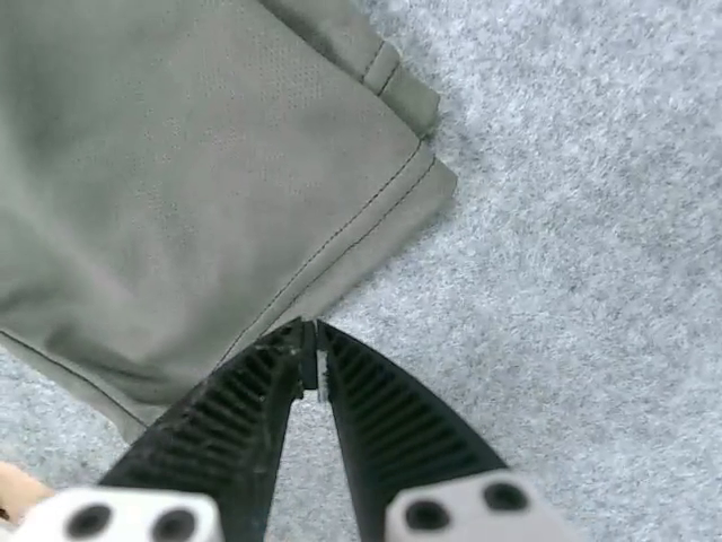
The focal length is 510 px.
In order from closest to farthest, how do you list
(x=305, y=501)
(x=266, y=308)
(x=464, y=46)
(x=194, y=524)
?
1. (x=194, y=524)
2. (x=464, y=46)
3. (x=266, y=308)
4. (x=305, y=501)

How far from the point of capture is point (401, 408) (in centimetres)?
10.0

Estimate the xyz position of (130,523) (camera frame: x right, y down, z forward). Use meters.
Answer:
(-0.031, 0.036, 0.071)

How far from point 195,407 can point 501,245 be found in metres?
0.13

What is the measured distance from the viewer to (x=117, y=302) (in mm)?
205

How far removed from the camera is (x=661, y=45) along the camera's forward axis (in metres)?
0.16

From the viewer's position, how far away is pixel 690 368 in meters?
0.22

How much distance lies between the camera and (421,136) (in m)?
0.17

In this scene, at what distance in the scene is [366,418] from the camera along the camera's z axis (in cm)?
9.9

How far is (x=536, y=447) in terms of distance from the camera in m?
0.24

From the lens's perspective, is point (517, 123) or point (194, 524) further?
point (517, 123)

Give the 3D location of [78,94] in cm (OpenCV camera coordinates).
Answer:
(-9.2, -5.7, 17.1)

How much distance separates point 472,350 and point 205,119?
0.447ft

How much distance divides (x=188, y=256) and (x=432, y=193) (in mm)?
95

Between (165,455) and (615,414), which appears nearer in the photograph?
(165,455)

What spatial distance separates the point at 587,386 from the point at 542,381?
0.065 feet

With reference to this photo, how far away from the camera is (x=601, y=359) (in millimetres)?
214

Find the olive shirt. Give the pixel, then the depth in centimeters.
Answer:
(193, 169), 18.1 centimeters
